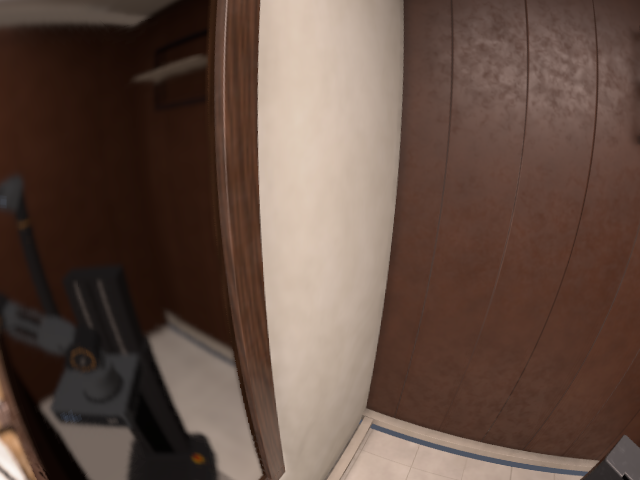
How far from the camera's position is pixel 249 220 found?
1.291 ft

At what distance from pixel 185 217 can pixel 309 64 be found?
1.328 feet

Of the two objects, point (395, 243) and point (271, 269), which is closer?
point (271, 269)

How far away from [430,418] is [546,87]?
181.6 centimetres

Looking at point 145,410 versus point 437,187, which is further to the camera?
point 437,187

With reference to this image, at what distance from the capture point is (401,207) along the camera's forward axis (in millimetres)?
1293

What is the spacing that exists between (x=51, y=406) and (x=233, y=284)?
272 millimetres

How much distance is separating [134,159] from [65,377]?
0.720ft

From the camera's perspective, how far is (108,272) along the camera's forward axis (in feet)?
0.792

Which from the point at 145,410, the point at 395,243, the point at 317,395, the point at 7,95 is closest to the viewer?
the point at 7,95

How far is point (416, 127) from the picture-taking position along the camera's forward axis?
1149 millimetres

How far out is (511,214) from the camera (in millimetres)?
1066

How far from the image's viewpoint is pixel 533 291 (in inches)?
43.25

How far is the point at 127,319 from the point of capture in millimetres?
266

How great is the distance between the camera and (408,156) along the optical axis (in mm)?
1206

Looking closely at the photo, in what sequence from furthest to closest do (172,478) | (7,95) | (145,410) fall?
(172,478), (145,410), (7,95)

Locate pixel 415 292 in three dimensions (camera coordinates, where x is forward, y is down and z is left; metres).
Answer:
(1.386, 0.245, -0.446)

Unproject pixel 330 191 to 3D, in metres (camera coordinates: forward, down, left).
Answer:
(0.725, -0.115, -0.025)

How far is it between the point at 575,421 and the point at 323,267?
174.8cm

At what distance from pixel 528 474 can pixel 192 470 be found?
1989 millimetres

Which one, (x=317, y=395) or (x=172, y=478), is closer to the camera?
(x=172, y=478)

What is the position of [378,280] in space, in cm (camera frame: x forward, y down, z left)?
(129.8, 17.3, -25.0)

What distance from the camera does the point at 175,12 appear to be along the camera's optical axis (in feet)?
0.752
